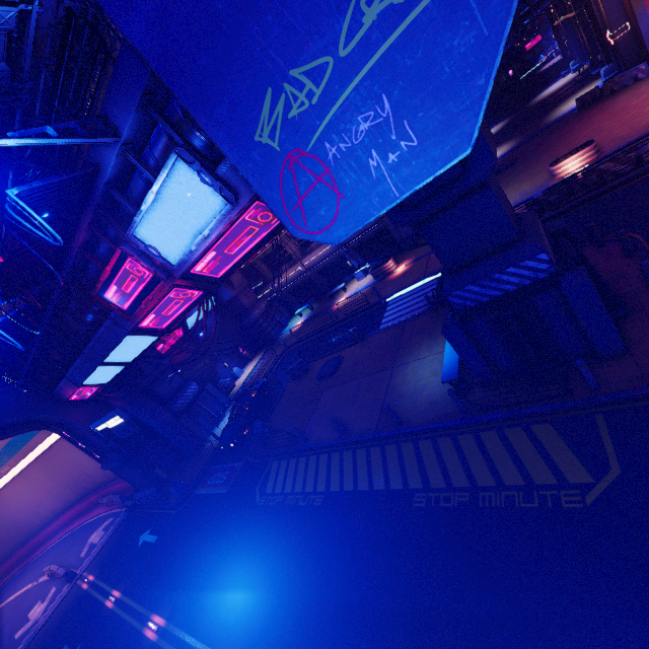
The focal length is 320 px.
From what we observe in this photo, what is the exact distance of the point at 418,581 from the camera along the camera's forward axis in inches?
326

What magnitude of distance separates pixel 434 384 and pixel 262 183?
32.9 ft

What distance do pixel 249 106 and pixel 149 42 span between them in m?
2.17

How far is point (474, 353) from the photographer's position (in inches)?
417

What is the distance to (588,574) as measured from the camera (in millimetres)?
6344

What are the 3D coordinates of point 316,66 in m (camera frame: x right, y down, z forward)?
(-0.13, -4.25, 5.35)

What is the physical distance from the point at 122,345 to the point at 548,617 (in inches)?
669

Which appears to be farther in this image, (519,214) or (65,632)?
(65,632)

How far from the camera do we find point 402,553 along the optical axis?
909 centimetres

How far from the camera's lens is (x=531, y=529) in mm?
7488

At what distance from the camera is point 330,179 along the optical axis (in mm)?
6422

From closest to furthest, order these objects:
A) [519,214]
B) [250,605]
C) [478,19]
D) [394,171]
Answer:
1. [478,19]
2. [394,171]
3. [519,214]
4. [250,605]

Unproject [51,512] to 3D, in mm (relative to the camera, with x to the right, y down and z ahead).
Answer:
(-30424, 20941, 36125)

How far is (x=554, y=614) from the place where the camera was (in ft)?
20.5

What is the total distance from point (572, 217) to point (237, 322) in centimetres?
3119

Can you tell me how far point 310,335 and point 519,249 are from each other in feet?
68.9

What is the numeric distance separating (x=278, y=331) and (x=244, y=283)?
642 centimetres

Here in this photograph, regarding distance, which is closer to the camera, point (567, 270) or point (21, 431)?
point (567, 270)

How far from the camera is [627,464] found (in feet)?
23.7

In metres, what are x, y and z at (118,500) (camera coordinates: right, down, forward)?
(-18.01, 15.36, 28.33)

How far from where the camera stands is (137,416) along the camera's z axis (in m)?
24.1

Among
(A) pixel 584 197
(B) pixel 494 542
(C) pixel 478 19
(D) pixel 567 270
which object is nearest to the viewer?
(C) pixel 478 19

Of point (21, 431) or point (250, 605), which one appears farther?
point (21, 431)
